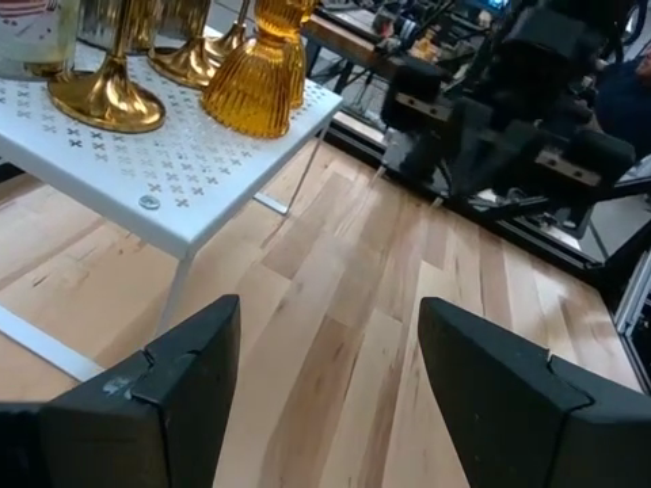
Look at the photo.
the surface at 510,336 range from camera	3.3 inches.
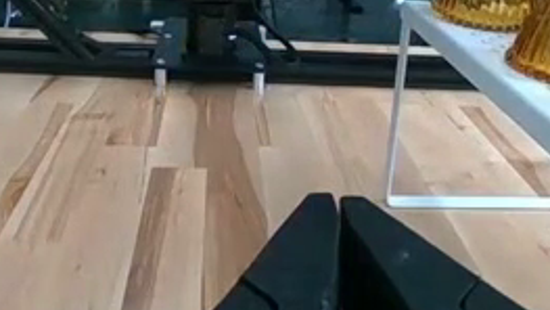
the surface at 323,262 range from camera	3.2 inches.
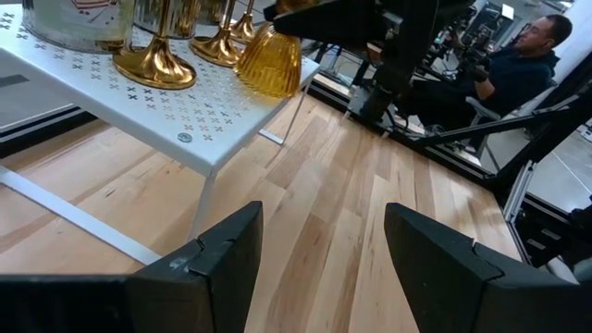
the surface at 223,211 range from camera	15.0 inches.
